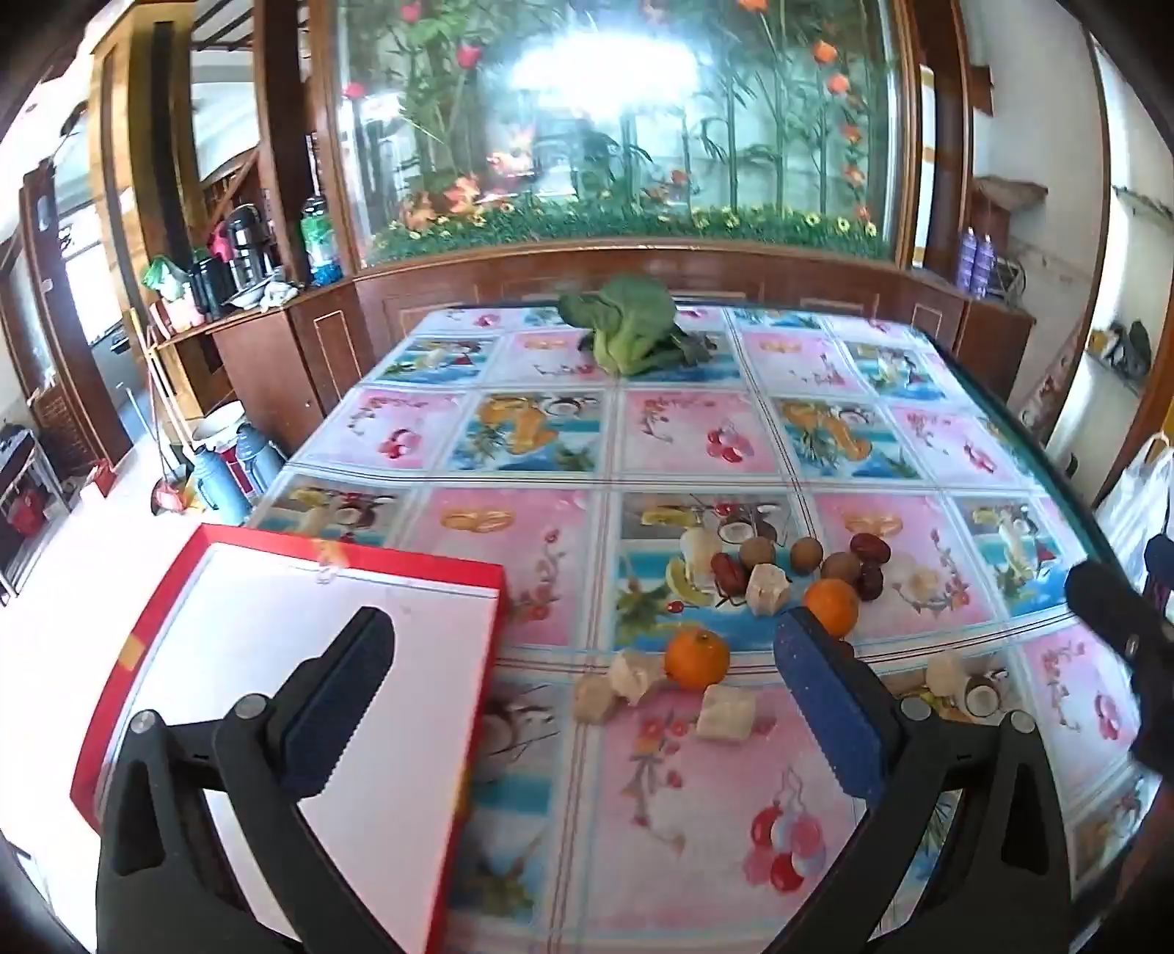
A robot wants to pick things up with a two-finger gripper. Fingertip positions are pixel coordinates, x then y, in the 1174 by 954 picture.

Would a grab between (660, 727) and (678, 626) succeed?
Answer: Yes

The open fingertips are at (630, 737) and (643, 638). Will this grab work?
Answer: Yes

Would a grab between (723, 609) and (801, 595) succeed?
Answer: Yes

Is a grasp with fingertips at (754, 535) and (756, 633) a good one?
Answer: Yes

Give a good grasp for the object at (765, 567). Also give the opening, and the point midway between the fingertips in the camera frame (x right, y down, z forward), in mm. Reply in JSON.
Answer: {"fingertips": [[696, 558], [803, 597]], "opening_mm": 69, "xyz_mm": [97, 54, 244]}

